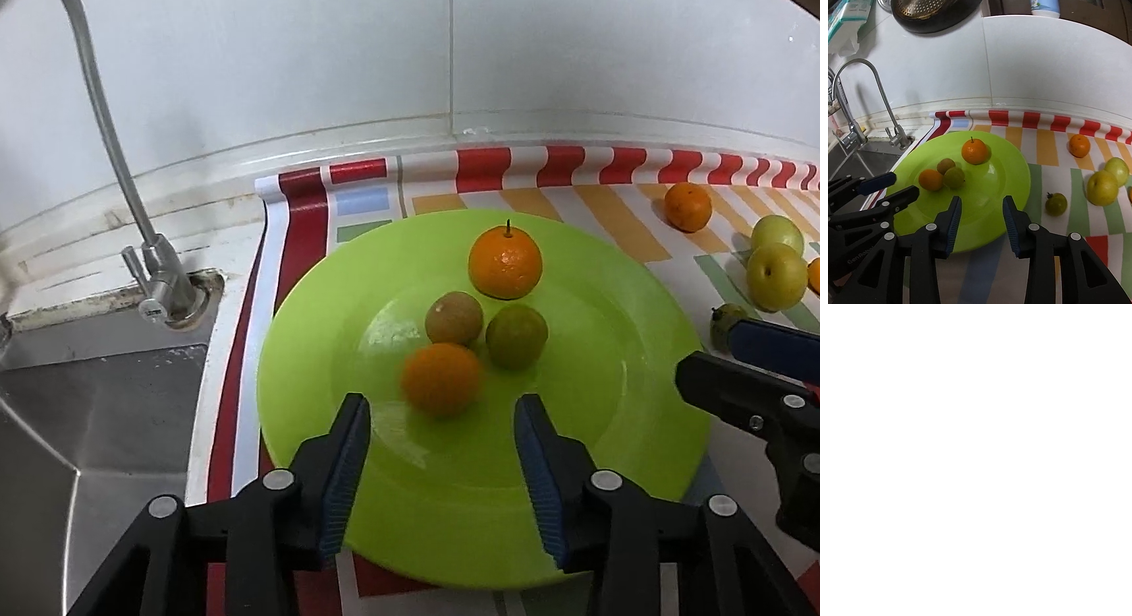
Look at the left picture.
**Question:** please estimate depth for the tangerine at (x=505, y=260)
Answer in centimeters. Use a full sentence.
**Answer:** The tangerine at (x=505, y=260) sits 20.8 cm from the camera.

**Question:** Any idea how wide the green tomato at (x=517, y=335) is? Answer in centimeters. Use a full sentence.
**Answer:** The width of the green tomato at (x=517, y=335) is 2.8 cm.

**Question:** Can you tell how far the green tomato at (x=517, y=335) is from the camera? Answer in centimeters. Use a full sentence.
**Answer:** The green tomato at (x=517, y=335) appears at a camera distance of 18.2 cm.

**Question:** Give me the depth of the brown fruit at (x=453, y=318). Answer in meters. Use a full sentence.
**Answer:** The distance between the lens and the brown fruit at (x=453, y=318) is 0.187 m.

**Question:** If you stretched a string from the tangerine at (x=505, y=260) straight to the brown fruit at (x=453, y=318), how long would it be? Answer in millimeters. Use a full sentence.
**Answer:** Measured in 3D, the distance from the tangerine at (x=505, y=260) to the brown fruit at (x=453, y=318) is 45 mm.

